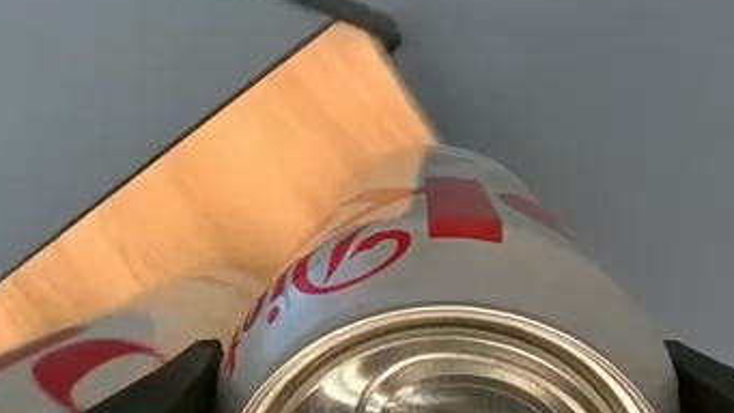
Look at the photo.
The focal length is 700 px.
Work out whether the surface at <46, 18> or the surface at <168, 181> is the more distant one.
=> surface at <46, 18>
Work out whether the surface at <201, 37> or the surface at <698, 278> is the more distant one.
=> surface at <201, 37>
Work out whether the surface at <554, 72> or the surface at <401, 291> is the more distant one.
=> surface at <554, 72>
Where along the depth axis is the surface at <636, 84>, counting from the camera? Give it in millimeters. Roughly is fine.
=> 230
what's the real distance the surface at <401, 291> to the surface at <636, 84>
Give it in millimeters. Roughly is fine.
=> 173
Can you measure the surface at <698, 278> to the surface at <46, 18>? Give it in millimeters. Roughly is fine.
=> 275
